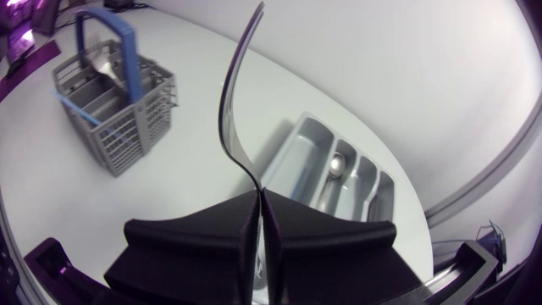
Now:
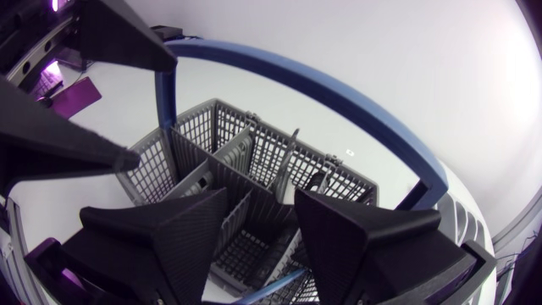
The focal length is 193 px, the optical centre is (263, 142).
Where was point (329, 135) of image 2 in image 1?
[212, 71]
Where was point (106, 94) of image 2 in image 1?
[65, 50]
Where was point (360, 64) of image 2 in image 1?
[266, 20]
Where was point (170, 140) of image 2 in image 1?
[83, 60]
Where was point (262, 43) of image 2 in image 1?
[192, 7]
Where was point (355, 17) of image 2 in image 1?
out of view
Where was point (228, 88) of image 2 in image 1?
[148, 41]
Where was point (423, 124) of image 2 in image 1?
[331, 76]
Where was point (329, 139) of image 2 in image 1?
[210, 74]
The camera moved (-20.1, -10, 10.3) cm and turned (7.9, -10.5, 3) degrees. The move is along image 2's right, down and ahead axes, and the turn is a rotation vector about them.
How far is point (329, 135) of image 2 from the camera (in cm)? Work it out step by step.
In image 1: (212, 71)
Lens distortion: too large to triangulate
Estimated depth: about 42.0 cm
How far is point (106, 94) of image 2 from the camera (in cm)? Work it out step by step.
In image 1: (65, 50)
Lens distortion: too large to triangulate
Estimated depth: about 39.0 cm
